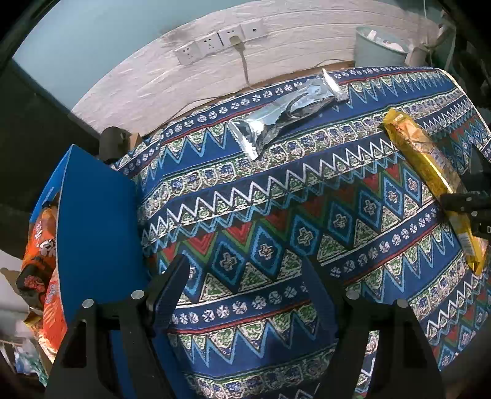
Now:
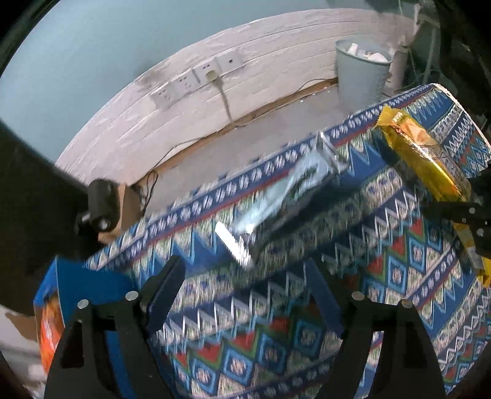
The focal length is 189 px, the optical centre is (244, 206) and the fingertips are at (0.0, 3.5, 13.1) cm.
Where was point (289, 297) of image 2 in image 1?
[288, 192]
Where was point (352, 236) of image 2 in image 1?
[349, 151]
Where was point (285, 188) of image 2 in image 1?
[290, 98]
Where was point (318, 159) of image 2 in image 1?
[320, 85]
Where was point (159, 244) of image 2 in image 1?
[173, 143]
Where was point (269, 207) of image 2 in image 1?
[276, 107]
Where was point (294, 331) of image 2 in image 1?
[291, 226]
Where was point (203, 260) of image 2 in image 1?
[211, 154]
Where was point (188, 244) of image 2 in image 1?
[201, 141]
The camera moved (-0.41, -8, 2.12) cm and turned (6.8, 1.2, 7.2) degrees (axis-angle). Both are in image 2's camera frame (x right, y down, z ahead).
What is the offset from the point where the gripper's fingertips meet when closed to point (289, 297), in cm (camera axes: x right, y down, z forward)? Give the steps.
In image 1: (288, 192)
Lens distortion: too large to triangulate
Estimated depth ≈ 15.2 cm
Right of the camera ≈ 4.1 cm
Down from the camera ≈ 8.1 cm
From the fingertips = (right, down, depth) - fingertips = (4.1, 8.1, 15.2) - (0.0, 3.5, 13.1) = (4.1, 4.6, 2.1) cm
Between the fingers? no
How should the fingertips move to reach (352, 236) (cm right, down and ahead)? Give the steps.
In image 1: (349, 151)
Lens distortion: too large to triangulate
Estimated depth ≈ 15.9 cm
Right of the camera ≈ 10.4 cm
Down from the camera ≈ 2.9 cm
From the fingertips = (right, down, depth) - fingertips = (10.4, 2.9, 15.9) - (0.0, 3.5, 13.1) = (10.4, -0.6, 2.8) cm
Between the fingers? no
